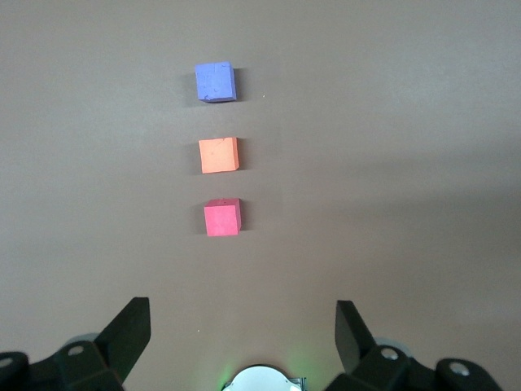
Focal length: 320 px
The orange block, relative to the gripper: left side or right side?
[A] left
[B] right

A

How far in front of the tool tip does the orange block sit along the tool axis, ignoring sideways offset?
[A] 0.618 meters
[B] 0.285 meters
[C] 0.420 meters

C

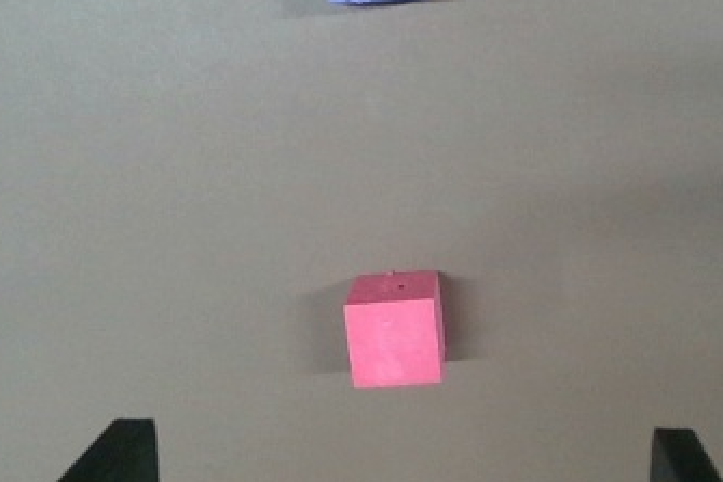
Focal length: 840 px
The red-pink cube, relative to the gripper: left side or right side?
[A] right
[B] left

B

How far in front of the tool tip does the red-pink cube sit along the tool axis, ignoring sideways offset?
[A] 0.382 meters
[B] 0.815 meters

A

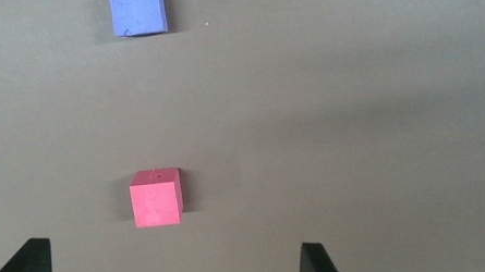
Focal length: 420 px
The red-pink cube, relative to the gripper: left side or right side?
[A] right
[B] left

B

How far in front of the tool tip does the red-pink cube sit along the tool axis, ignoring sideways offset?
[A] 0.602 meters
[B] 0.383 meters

B

